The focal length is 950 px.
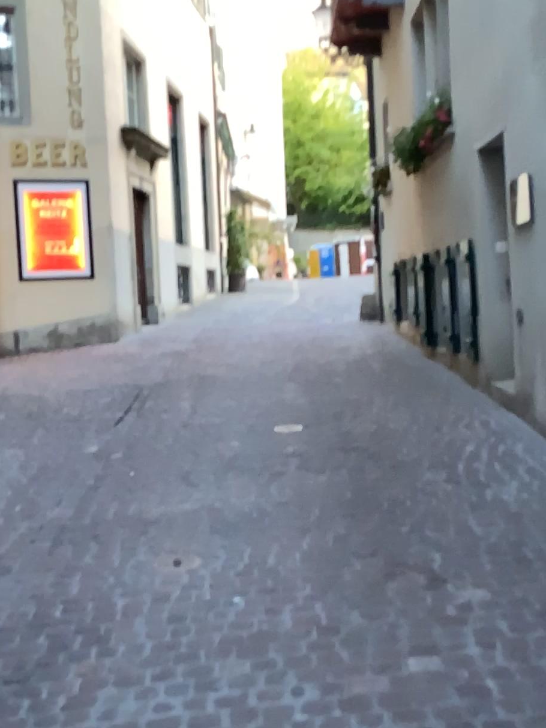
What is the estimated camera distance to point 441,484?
195 inches

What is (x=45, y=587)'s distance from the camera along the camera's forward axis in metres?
3.87

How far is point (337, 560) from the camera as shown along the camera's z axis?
12.8 ft

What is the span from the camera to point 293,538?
166 inches

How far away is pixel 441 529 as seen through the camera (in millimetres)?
4232

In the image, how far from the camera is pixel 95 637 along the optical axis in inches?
134

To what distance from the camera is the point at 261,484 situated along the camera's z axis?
502cm

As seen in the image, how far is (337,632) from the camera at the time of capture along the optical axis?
127 inches

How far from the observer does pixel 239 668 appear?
3.04m
